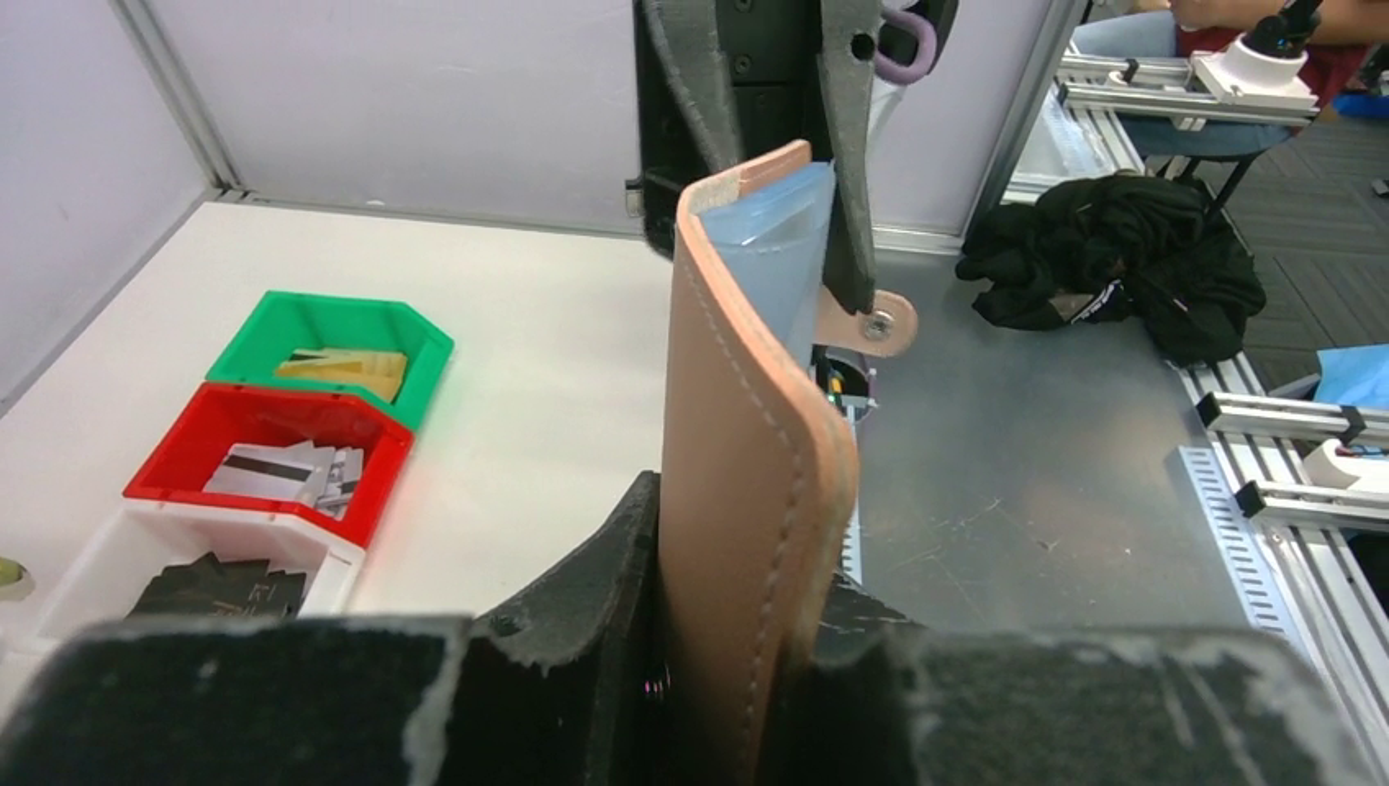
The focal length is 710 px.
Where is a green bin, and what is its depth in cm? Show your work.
Location: (297, 320)
Opposite edges: (243, 327), (441, 374)
Size in pixels = √((441 − 243)² + (374 − 327)²) = 204 px
True size ≈ 18.5 cm
Depth = focal length × true size ÷ size in pixels = 710 × 18.5 ÷ 204 = 64.4 cm
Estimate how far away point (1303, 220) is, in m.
2.47
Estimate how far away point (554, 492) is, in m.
0.66
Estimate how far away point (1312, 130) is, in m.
2.92
